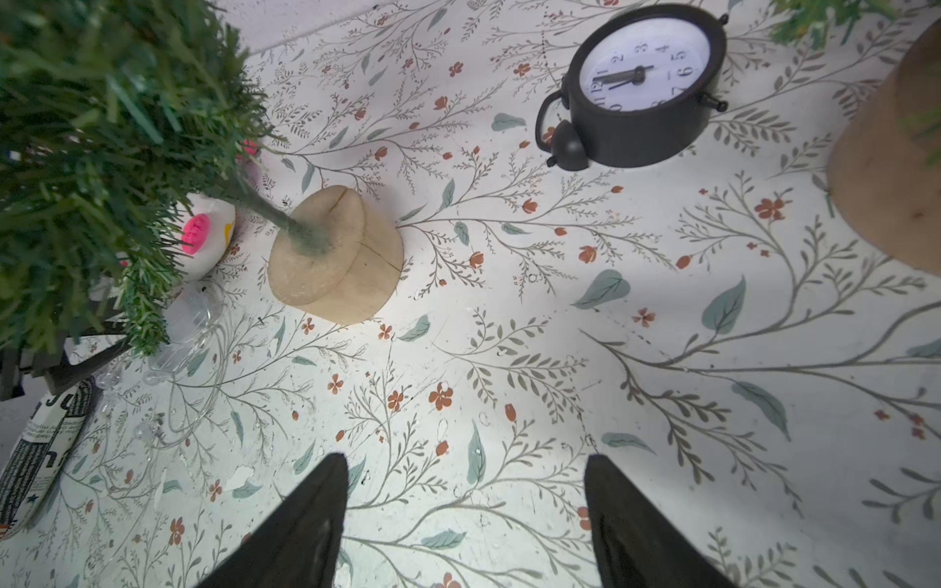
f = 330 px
fingertips to the black alarm clock located at [642, 76]: 23.3 cm
